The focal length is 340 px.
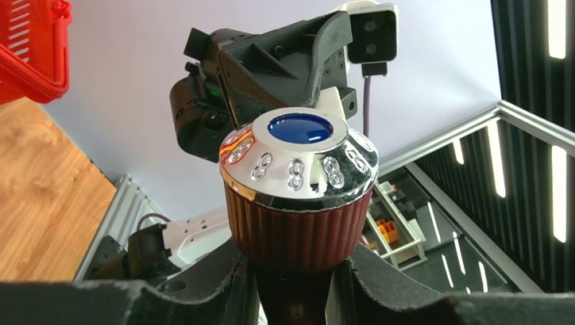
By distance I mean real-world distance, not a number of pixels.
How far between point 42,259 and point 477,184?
4381mm

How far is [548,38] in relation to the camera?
2172 mm

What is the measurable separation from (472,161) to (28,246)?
14.021ft

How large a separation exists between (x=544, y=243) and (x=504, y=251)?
30.33 inches

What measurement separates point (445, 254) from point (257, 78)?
4786mm

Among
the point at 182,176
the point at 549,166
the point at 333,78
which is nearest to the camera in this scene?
the point at 333,78

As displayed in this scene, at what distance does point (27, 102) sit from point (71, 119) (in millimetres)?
113

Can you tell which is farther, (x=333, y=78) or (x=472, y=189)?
(x=472, y=189)

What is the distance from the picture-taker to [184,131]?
0.338 meters

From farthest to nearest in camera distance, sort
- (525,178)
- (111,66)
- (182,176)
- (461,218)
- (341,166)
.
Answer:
(461,218)
(525,178)
(182,176)
(111,66)
(341,166)

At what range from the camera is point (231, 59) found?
20.9 cm

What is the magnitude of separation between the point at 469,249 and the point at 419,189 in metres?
1.038

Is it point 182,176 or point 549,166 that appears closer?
point 182,176

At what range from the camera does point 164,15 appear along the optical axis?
26.85 inches

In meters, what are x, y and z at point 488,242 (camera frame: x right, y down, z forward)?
(2.472, 0.989, 4.077)

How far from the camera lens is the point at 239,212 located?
3.08 inches

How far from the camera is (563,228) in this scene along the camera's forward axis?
2848mm

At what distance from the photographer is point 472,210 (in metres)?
4.322

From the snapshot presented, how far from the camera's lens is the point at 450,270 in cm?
422.8

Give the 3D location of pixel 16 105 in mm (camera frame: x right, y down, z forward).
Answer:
(-463, -98, 599)

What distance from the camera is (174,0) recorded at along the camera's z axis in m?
0.672

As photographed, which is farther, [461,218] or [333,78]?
[461,218]

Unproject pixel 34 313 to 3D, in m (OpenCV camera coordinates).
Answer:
(-0.024, 0.014, 0.032)
